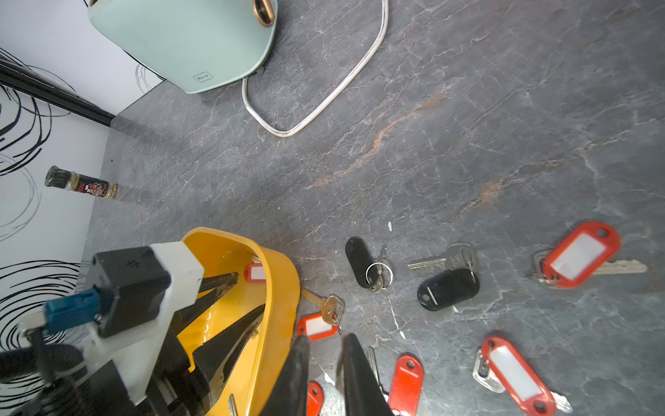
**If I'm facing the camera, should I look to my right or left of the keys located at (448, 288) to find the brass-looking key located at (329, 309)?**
right

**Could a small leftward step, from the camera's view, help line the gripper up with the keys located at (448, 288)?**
no

